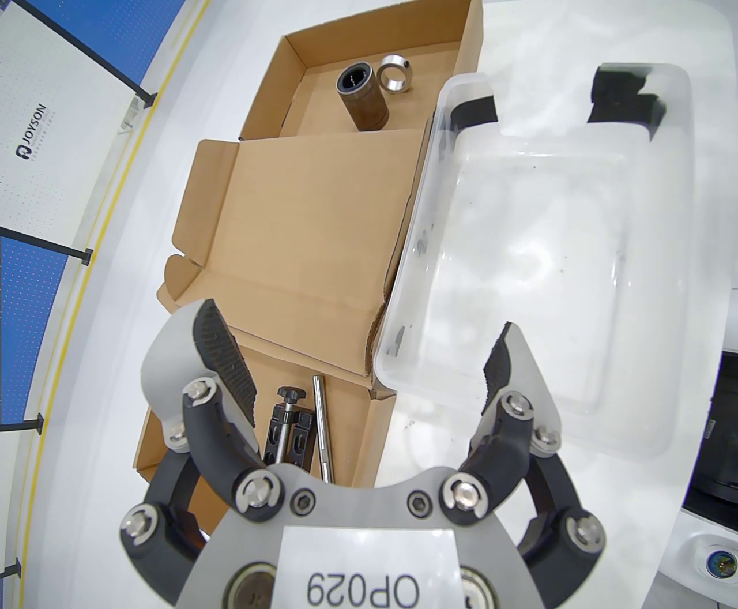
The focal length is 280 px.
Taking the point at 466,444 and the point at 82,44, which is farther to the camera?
the point at 82,44

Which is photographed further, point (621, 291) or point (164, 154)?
point (164, 154)

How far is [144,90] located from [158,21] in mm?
628

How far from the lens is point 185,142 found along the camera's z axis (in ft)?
6.24

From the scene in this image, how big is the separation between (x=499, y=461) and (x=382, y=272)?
23.4cm

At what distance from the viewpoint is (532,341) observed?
0.878 feet

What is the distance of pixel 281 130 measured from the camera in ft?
1.55

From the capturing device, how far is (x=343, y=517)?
0.06m

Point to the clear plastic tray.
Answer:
(651, 357)

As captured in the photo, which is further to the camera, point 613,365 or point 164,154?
point 164,154

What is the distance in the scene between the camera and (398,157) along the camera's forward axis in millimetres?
300

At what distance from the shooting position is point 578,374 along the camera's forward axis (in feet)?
0.81

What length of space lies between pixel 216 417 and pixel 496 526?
0.07 metres

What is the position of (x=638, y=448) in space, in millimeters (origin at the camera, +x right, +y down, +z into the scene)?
(245, 120, 218)

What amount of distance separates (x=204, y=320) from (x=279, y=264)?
258 mm

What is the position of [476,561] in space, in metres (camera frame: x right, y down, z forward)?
(0.024, 0.050, 0.051)

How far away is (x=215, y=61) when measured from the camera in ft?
6.54

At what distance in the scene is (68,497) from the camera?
66.01 inches
